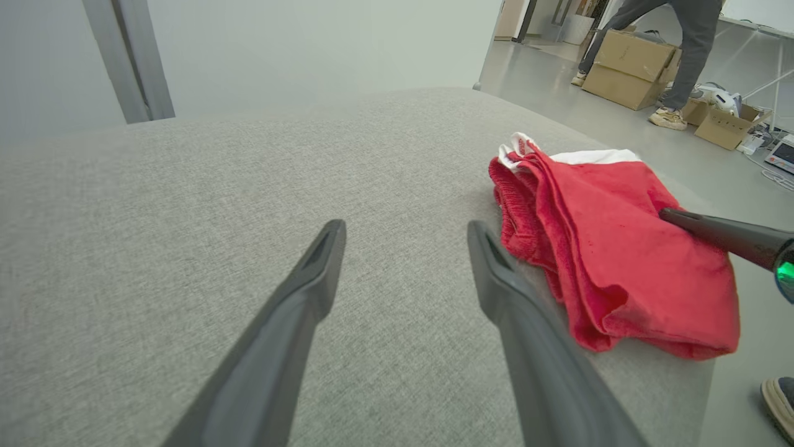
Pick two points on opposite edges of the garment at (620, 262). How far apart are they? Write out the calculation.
Real size: about 18.9 cm
Edges: (513, 144), (707, 359)
Apparent size = sqrt((707 - 513)^2 + (359 - 144)^2) = 290 px
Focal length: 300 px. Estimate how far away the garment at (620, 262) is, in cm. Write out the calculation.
Depth = focal length * real size / apparent size = 300 * 18.9 / 290 = 19.6 cm
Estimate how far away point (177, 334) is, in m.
0.131
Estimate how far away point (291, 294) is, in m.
0.072
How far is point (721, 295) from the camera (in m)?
0.197
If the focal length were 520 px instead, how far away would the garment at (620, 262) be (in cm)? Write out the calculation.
Depth = focal length * real size / apparent size = 520 * 18.9 / 290 = 33.9 cm
